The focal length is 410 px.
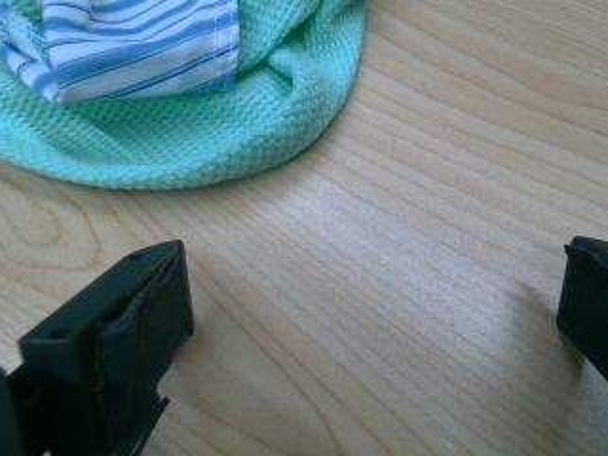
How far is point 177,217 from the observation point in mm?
117

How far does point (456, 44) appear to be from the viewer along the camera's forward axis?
14.1 centimetres

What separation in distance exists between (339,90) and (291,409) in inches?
3.63

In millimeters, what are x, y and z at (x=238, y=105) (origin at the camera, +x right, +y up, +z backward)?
(-19, 37, -125)

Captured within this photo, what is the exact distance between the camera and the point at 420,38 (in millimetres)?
143

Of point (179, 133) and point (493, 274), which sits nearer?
point (493, 274)

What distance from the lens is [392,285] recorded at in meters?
0.10

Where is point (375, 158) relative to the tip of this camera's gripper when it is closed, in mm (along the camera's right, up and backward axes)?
(3, 27, -10)

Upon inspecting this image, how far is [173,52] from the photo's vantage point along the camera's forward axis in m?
0.12

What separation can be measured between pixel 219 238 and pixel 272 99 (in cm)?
4.5

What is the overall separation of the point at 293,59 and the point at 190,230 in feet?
0.19

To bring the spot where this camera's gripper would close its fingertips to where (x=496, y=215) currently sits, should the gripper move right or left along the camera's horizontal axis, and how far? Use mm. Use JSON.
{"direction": "right", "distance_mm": 35}

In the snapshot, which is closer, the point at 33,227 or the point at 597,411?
the point at 597,411

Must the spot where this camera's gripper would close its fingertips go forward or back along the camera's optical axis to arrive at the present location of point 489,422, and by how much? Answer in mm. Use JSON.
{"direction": "back", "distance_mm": 24}

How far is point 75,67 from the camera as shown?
108 mm

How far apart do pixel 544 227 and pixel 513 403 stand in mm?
48

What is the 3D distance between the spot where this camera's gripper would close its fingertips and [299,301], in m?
0.02

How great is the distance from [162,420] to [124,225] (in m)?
0.05

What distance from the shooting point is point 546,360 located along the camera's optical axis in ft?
0.30

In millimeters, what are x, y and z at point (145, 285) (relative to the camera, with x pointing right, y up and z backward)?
(-26, -10, -72)

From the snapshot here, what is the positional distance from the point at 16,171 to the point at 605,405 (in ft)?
0.55

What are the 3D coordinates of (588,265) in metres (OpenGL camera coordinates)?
(0.054, -0.007, -0.074)

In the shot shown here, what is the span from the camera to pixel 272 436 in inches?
3.56

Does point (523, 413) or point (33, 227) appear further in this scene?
point (33, 227)

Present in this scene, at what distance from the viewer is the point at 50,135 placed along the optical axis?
0.420 ft
